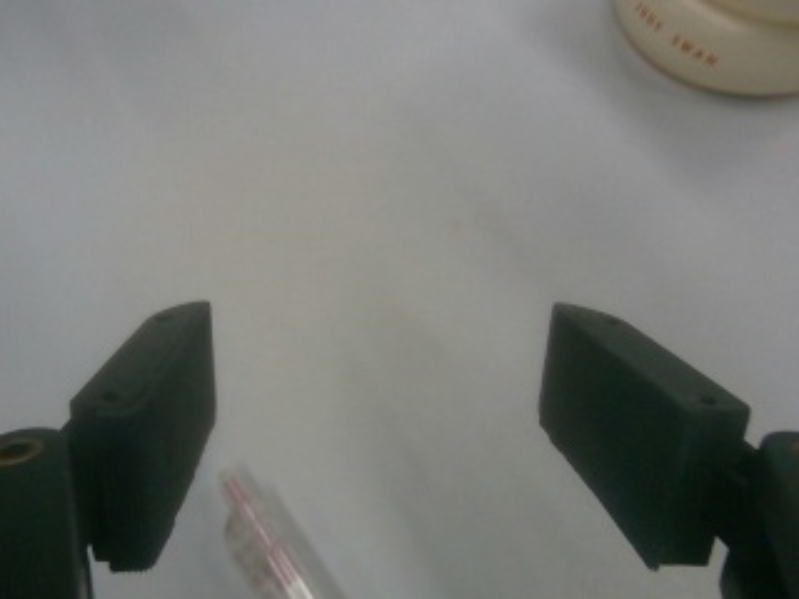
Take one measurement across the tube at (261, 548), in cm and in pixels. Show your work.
Actual size ≈ 2.1 cm
Endpoints: (238, 565), (296, 526)
Apparent size = √((296 - 238)² + (565 - 526)²) = 70 px
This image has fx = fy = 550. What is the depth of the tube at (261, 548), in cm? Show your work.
Distance from the camera = focal length × actual size / apparent size = 550 × 2.1 / 70 = 16.5 cm
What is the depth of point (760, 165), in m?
0.203
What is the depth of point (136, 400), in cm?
6.8
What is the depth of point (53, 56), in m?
0.255
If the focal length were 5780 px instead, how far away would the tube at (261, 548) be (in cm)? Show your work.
Distance from the camera = focal length × actual size / apparent size = 5780 × 2.1 / 70 = 173.4 cm
